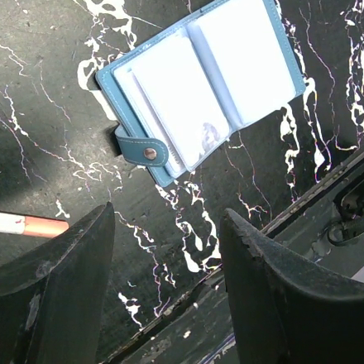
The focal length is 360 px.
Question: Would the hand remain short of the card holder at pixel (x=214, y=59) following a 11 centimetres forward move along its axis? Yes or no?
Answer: yes

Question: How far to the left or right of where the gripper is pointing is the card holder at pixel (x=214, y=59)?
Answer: That's 0.037 metres right.

